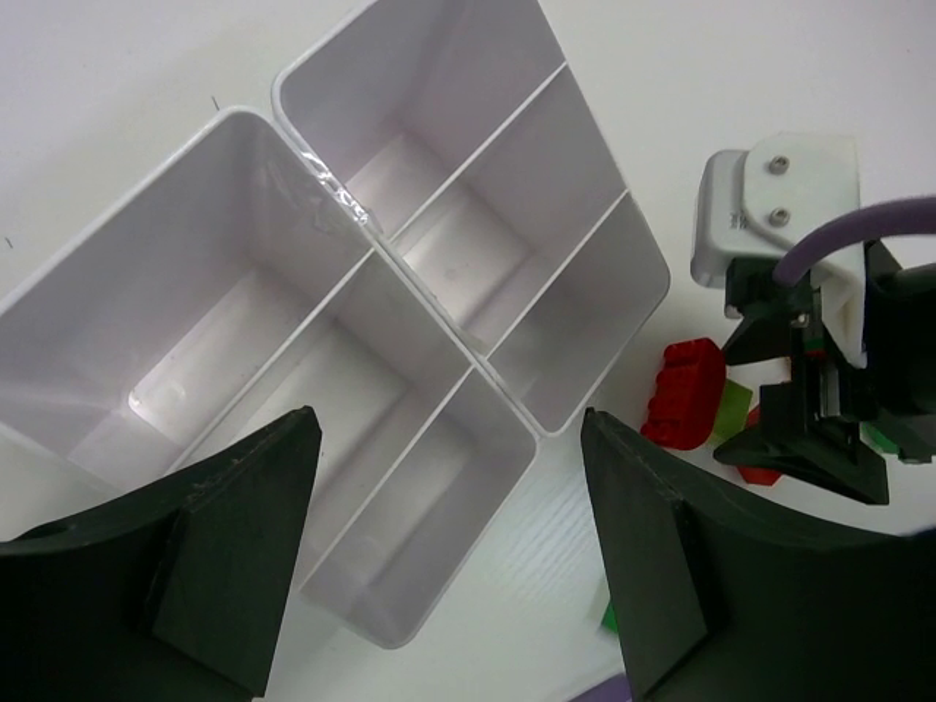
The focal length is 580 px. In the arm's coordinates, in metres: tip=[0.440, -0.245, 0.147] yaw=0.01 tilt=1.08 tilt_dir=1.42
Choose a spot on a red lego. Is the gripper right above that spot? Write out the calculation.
Red lego: at (691, 380)
Where the gripper would land: (378, 440)
Offset right in the image: about 0.161 m
Offset up in the image: about 0.031 m
Image right, in the arm's axes = (cos(yaw), sin(yaw)) = (cos(0.01), sin(0.01)) = (1.000, 0.010)
Image up, in the arm's axes = (-sin(yaw), cos(yaw)) = (-0.010, 1.000)
Move = offset right * image right + offset up * image up = 0.161 * (1.000, 0.010) + 0.031 * (-0.010, 1.000) = (0.161, 0.033) m
New position = tip + move = (0.440, -0.245) + (0.161, 0.033) = (0.601, -0.212) m
Distance to move = sqrt(0.161^2 + 0.033^2) = 0.164 m
Lined up (within 0.02 m)? 0.164 >= 0.02, so no
